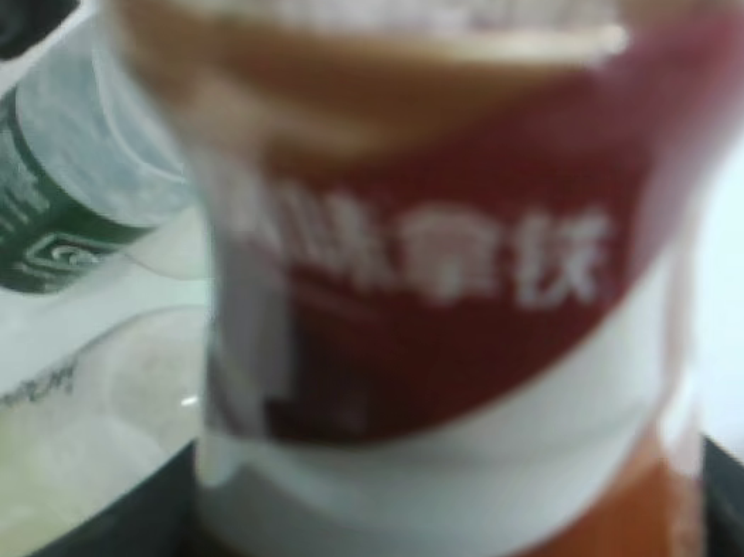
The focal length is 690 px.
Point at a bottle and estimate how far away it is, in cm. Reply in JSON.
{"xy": [92, 179], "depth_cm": 18.8}
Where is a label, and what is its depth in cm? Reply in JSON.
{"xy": [54, 240], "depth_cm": 20.3}
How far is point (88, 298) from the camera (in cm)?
25.5
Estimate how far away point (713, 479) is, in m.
0.087
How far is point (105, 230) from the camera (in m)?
0.204
